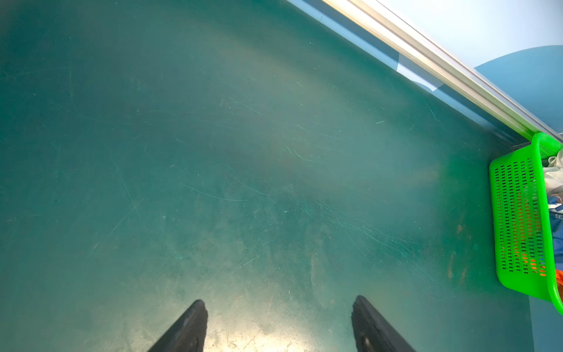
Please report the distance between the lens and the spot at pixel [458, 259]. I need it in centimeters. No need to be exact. Maybe 43 centimeters.
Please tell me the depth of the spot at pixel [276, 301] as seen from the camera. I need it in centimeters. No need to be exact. 27 centimeters from the camera.
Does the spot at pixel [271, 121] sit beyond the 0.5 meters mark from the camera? no
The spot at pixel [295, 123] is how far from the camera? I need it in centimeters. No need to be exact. Somewhere near 32 centimeters.
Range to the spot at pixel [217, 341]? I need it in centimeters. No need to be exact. Close to 23 centimeters.
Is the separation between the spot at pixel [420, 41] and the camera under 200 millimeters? no
